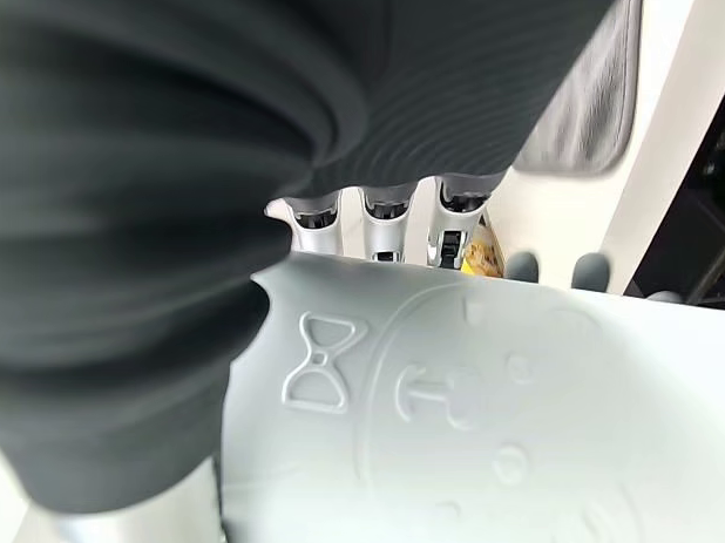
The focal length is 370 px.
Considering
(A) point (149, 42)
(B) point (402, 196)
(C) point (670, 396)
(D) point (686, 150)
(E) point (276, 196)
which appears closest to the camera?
(A) point (149, 42)

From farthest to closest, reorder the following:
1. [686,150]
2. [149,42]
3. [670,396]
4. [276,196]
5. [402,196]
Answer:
[686,150]
[402,196]
[670,396]
[276,196]
[149,42]

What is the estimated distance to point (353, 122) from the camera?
6.9 cm

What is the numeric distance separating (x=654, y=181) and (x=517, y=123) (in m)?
0.30

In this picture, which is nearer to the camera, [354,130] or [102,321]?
[102,321]

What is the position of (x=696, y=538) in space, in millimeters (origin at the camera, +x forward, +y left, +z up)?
(73, -66, -53)

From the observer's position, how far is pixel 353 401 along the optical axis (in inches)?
3.34

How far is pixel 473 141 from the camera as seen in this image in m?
0.09

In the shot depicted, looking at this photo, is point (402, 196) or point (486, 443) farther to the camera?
point (402, 196)

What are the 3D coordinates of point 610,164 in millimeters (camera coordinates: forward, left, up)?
(362, -228, 98)

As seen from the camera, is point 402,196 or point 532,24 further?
point 402,196

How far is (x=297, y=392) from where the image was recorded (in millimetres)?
85

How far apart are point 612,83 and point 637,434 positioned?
1.243 feet

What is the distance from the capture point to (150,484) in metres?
0.06

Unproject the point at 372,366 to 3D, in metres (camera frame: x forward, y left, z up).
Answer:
(0.090, -0.002, -0.023)

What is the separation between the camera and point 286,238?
0.232 ft

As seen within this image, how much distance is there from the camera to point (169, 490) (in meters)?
0.06

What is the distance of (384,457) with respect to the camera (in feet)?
0.26

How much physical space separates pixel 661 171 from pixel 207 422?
0.37 metres

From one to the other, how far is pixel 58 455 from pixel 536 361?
9.9 cm

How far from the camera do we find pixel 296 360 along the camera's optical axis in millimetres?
89

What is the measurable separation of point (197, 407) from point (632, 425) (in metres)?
0.09

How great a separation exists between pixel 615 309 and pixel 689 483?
43mm
